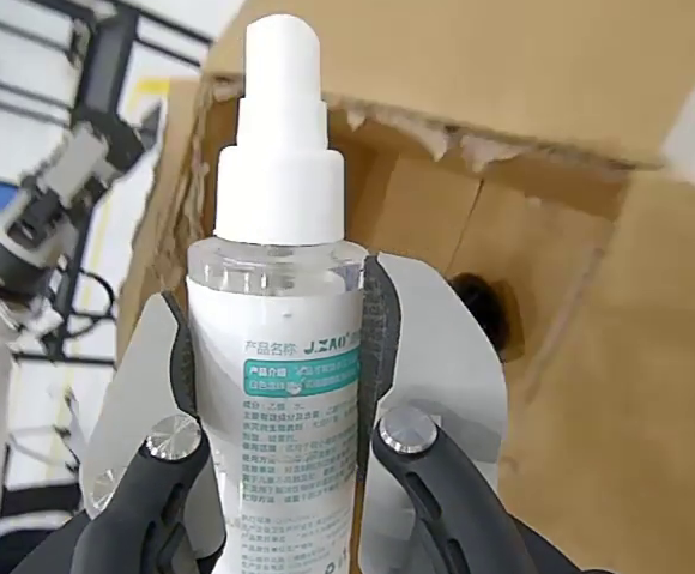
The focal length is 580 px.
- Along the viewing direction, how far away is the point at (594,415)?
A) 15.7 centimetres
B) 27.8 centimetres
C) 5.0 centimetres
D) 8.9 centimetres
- A) 15.7 centimetres
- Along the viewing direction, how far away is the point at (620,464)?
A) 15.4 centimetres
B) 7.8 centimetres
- A) 15.4 centimetres
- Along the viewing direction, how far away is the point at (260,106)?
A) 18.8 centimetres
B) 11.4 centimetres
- B) 11.4 centimetres
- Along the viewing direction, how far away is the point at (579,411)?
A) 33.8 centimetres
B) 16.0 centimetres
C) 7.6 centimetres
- B) 16.0 centimetres
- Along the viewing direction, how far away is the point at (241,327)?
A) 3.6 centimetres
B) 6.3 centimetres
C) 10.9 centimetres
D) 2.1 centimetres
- C) 10.9 centimetres
